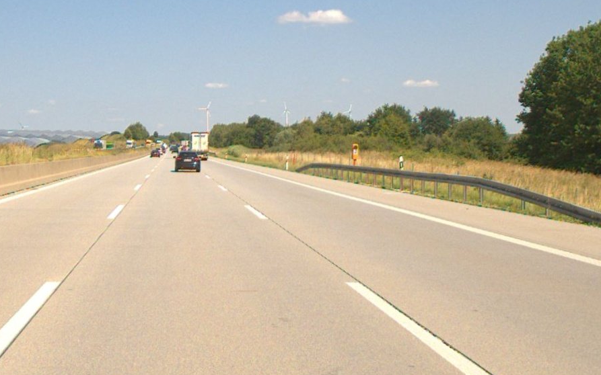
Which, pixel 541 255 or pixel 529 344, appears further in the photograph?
pixel 541 255

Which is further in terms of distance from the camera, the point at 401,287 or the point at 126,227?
the point at 126,227

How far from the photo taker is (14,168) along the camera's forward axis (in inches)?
1521

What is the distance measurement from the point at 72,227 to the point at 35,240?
2939mm

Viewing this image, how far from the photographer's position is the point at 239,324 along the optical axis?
9.51 m

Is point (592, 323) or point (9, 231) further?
point (9, 231)

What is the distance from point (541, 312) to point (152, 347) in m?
4.07

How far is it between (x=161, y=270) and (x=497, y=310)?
4.73m

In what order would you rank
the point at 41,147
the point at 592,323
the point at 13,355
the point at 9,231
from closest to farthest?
the point at 13,355
the point at 592,323
the point at 9,231
the point at 41,147

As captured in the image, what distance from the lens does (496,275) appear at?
45.4 ft

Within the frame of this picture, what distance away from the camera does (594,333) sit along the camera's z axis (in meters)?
9.41

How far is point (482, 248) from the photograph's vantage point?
17.4m

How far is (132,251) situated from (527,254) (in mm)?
5887

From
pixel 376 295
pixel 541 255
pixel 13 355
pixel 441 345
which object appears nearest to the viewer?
pixel 13 355

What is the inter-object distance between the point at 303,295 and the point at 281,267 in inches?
103

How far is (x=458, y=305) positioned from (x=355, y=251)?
5631 mm

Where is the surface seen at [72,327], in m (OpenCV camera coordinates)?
(-1.93, 1.14, 9.14)

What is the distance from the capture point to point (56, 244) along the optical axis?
16971 mm

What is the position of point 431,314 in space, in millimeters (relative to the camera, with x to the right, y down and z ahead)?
(1212, 1131, 10334)

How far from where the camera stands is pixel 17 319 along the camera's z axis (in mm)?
9532

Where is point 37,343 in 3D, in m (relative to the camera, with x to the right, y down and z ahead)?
(-2.07, 1.17, 8.44)

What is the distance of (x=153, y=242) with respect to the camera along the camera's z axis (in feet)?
57.1

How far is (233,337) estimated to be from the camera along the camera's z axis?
889 cm
